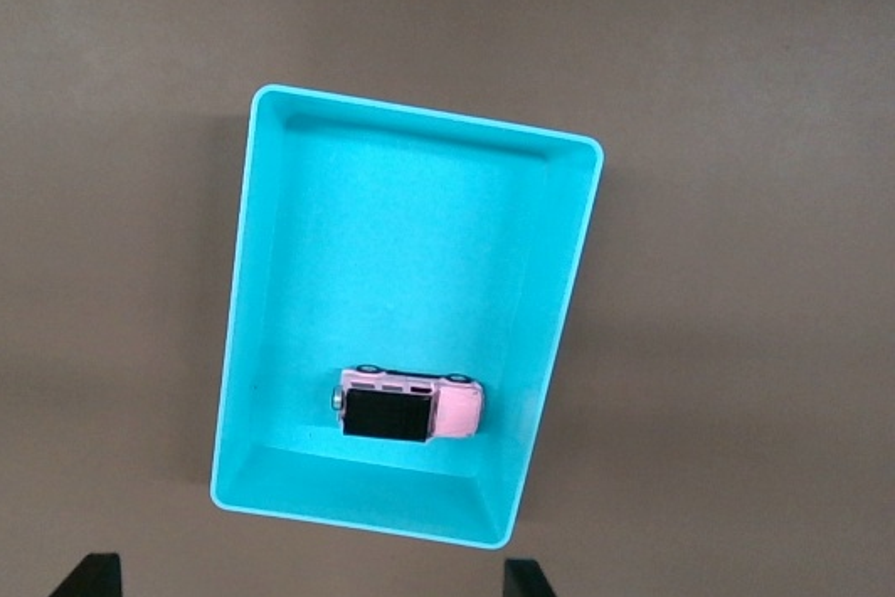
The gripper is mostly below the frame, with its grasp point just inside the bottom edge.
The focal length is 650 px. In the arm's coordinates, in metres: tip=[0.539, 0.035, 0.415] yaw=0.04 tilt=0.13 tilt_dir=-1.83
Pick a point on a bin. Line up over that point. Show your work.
Bin: pixel (407, 232)
Where the gripper would land: (360, 296)
Offset right in the image: about 0.039 m
Offset up in the image: about 0.053 m
Image right, in the arm's axes = (cos(yaw), sin(yaw)) = (cos(0.04), sin(0.04)) = (0.999, 0.040)
Image up, in the arm's axes = (-sin(yaw), cos(yaw)) = (-0.040, 0.999)
Move = offset right * image right + offset up * image up = 0.039 * (0.999, 0.040) + 0.053 * (-0.040, 0.999) = (0.037, 0.055) m
New position = tip + move = (0.539, 0.035) + (0.037, 0.055) = (0.576, 0.090) m
Length of the move = sqrt(0.037^2 + 0.055^2) = 0.066 m
Lined up to begin with (within 0.02 m)? 0.066 >= 0.02, so no
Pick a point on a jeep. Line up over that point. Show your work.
Jeep: pixel (407, 409)
Where the gripper would land: (360, 296)
Offset right in the image: about 0.038 m
Offset up in the image: about -0.085 m
Image right, in the arm's axes = (cos(yaw), sin(yaw)) = (cos(0.04), sin(0.04)) = (0.999, 0.040)
Image up, in the arm's axes = (-sin(yaw), cos(yaw)) = (-0.040, 0.999)
Move = offset right * image right + offset up * image up = 0.038 * (0.999, 0.040) + (-0.085) * (-0.040, 0.999) = (0.041, -0.083) m
New position = tip + move = (0.539, 0.035) + (0.041, -0.083) = (0.580, -0.048) m
Length of the move = sqrt(0.041^2 + (-0.083)^2) = 0.093 m
Lined up to begin with (within 0.02 m)? 0.093 >= 0.02, so no
